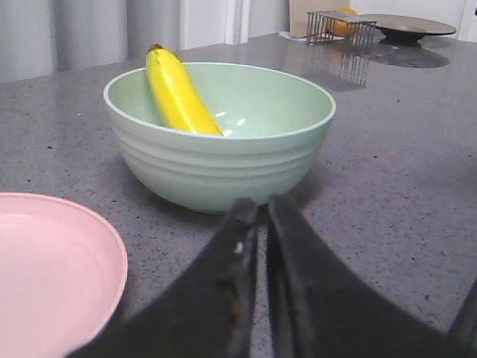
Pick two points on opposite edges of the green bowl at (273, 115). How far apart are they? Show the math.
True size ≈ 16.1 cm
Opposite edges: (116, 138), (323, 138)
Size in pixels = 323 - 116 = 207 px
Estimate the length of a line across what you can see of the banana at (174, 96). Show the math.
True size ≈ 3.8 cm
Opposite edges: (157, 107), (192, 87)
Size in pixels = sqrt((192 - 157)^2 + (107 - 87)^2) = 40 px
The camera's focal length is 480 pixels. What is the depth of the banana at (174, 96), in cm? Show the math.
Depth = focal length * true size / size in pixels = 480 * 3.8 / 40 = 45.6 cm
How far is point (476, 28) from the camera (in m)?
1.298
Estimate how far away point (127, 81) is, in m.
0.443
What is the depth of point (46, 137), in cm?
52.7
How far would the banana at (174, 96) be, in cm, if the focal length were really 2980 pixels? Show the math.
Depth = focal length * true size / size in pixels = 2980 * 3.8 / 40 = 283.1 cm
